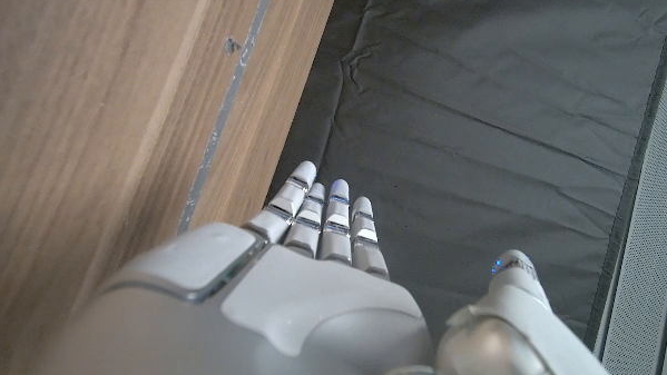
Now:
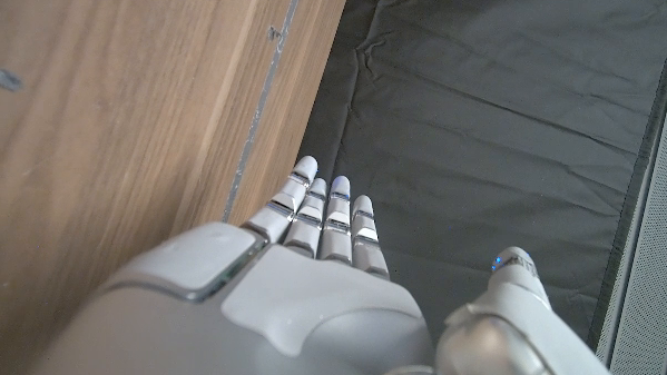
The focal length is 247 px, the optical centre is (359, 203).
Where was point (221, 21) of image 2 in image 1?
[146, 32]
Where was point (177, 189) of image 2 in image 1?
[86, 240]
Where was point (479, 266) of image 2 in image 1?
[470, 291]
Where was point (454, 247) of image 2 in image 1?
[442, 271]
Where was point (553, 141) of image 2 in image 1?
[544, 162]
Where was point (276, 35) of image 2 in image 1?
[237, 47]
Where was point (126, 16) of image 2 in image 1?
out of view
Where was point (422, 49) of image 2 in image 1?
[411, 63]
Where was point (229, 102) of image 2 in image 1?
[170, 127]
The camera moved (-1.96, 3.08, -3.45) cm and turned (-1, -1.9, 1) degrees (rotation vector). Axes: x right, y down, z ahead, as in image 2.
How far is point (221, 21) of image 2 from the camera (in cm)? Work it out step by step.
In image 1: (146, 32)
Lens distortion: small, but non-square pixels can throw off triangulation
Depth ≈ 18.2 cm
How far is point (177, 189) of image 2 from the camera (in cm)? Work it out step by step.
In image 1: (86, 240)
Lens distortion: small
Corrected for the turn = (86, 240) rotated by (1, 1.9, -1) degrees = (105, 239)
Shift in x = 105 - 177 = -72 px
Pixels from centre = 105 - 359 = -254 px
Depth = (focal length · move right - pixels from centre · move ahead) / shift = (247 · (-1.96) - (-254) · (-3.45)) / (-72) = (-484.12 - 876.3) / (-72) = -1360.42 / (-72) = 18.9 cm
